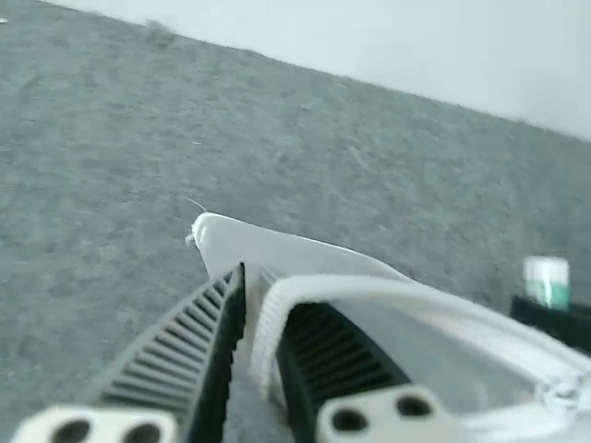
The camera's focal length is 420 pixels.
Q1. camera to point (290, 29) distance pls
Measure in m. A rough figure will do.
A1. Somewhere near 0.41 metres.

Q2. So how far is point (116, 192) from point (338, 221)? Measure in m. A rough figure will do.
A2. roughly 0.17 metres

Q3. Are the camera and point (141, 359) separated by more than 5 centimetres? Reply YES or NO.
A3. YES.

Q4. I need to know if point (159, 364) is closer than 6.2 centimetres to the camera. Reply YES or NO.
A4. NO.

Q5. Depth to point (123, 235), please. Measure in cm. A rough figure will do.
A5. Somewhere near 29 centimetres.

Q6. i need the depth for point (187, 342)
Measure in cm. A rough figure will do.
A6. About 10 centimetres.

